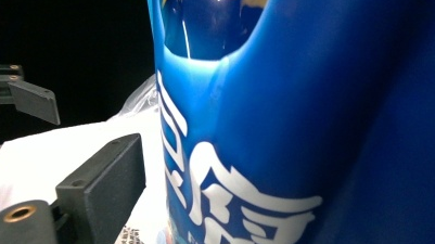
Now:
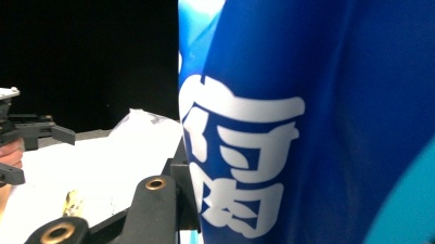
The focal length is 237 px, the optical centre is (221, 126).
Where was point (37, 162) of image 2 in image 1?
[22, 157]
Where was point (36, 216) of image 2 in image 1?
out of view
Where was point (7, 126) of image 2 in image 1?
out of view
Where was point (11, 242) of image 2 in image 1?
out of view
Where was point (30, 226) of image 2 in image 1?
out of view
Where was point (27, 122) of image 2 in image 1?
out of view
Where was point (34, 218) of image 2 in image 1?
out of view
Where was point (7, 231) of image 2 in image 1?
out of view
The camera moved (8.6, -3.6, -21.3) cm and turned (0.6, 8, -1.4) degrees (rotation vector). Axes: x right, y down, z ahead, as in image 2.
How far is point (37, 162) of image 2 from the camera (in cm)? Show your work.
Match in image 1: (22, 157)
Lens distortion: small
Without the rotation = (22, 157) rotated by (-0.6, -8, 1.4) degrees = (-44, 158)
Shift in x = -44 − 37 = -81 px
Pixels from centre = -44 − 221 = -265 px
Depth = (focal length × move right − pixels from centre × move ahead) / shift = (237 × 8.6 − (-265) × (-21.3)) / (-81) = (2038.2 − 5644.5) / (-81) = -3606.3 / (-81) = 44.5 cm
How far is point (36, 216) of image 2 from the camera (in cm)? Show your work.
Match in image 1: out of view, so can't triangulate
Depth by eye ≈ 36.6 cm
